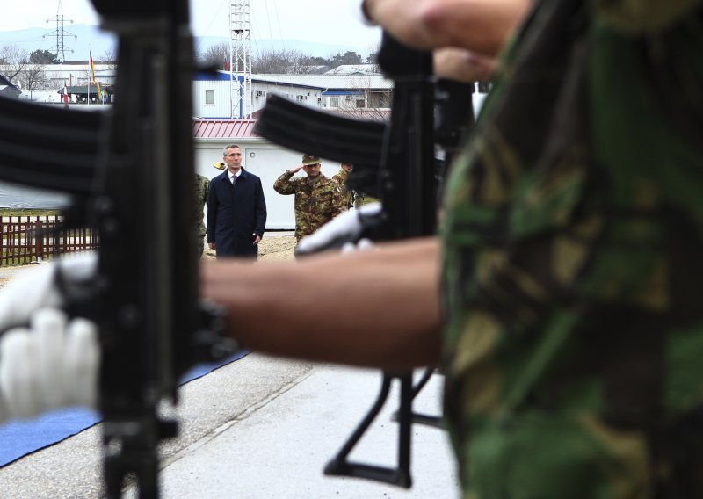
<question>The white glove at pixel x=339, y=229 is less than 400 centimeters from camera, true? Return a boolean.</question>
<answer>true</answer>
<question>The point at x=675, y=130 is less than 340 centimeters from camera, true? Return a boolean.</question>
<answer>true</answer>
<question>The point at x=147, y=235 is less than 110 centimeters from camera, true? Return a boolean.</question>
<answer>false</answer>
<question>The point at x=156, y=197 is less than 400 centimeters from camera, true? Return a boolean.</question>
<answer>true</answer>
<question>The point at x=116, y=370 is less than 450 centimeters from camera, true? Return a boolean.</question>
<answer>true</answer>
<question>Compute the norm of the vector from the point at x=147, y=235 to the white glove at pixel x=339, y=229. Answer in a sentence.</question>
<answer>The distance separating the point at x=147, y=235 and the white glove at pixel x=339, y=229 is roughly 68.3 centimeters.</answer>
